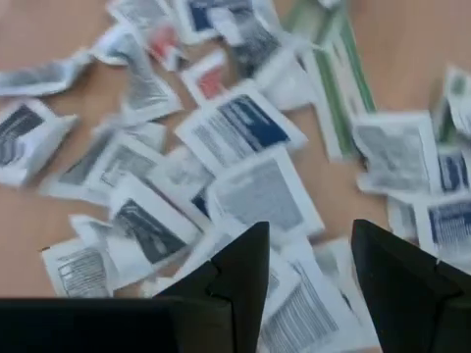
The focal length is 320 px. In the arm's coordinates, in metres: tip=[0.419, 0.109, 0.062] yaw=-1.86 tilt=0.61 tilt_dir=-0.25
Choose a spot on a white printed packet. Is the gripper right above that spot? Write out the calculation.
White printed packet: pixel (43, 79)
Spot straight below the gripper: (305, 240)
Gap right in the picture ≈ -0.145 m
Gap up in the picture ≈ 0.089 m
Picture right, in the arm's axes = (cos(yaw), sin(yaw)) = (cos(-1.86), sin(-1.86)) = (-0.285, -0.958)
Picture up, in the arm's axes = (-sin(yaw), cos(yaw)) = (0.958, -0.285)
Move = gap right · picture right + gap up · picture up = -0.145 · (-0.285, -0.958) + 0.089 · (0.958, -0.285) = (0.127, 0.114) m
New position = tip + move = (0.419, 0.109) + (0.127, 0.114) = (0.546, 0.223) m
Distance to move = √(0.127² + 0.114²) = 0.171 m
Lined up (within 0.02 m)? 0.171 ≥ 0.02, so no
